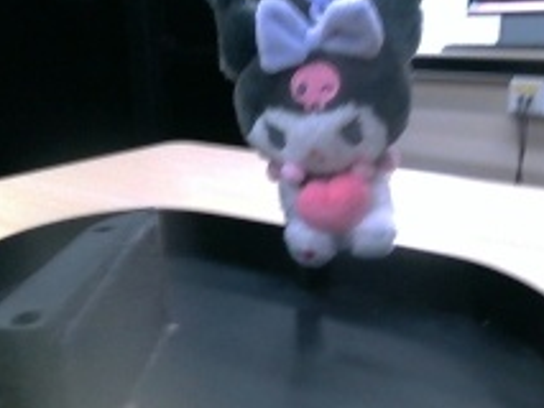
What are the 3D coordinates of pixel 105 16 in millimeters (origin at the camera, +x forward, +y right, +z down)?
(1273, -363, -417)

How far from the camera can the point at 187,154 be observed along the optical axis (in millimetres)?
672

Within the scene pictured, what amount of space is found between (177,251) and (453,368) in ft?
0.63

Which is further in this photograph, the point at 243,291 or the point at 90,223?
the point at 90,223

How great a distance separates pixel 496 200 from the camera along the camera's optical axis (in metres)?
0.46

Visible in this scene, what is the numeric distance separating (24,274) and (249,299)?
13.1 cm

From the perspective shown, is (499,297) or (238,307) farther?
(238,307)

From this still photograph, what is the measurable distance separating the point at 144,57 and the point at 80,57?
0.15 metres

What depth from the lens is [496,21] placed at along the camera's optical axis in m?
1.74

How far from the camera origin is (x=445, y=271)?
0.26 metres

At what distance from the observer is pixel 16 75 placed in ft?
3.75

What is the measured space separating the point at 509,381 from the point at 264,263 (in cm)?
15.5

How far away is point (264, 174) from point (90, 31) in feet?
2.80

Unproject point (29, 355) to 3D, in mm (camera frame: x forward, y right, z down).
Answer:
(65, -27, 17)

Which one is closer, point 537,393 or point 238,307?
point 537,393

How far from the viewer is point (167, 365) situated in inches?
9.45

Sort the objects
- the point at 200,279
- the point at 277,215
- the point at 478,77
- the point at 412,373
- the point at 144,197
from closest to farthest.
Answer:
the point at 412,373, the point at 200,279, the point at 277,215, the point at 144,197, the point at 478,77

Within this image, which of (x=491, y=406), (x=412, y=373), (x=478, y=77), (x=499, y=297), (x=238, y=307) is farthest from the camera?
(x=478, y=77)

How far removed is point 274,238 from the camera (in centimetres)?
31.8

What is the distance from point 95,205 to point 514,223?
341 millimetres

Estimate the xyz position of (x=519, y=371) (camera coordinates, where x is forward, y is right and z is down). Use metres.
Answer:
(0.217, 0.102, 0.069)

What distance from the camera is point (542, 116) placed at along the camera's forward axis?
1.30 metres

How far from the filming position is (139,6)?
131.2cm
